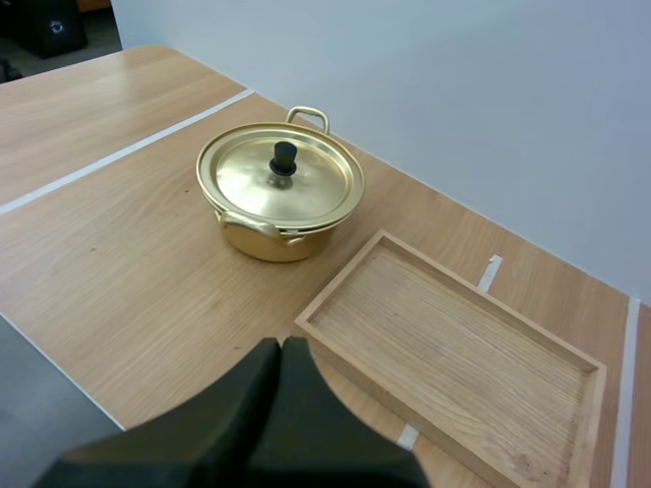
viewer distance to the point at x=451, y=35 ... 42.3 centimetres
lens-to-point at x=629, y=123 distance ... 38.0 centimetres
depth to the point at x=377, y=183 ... 53.4 centimetres
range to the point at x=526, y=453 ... 32.0 centimetres
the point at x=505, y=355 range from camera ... 37.9 centimetres
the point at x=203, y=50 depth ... 64.3 centimetres
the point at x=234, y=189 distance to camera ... 37.4 centimetres
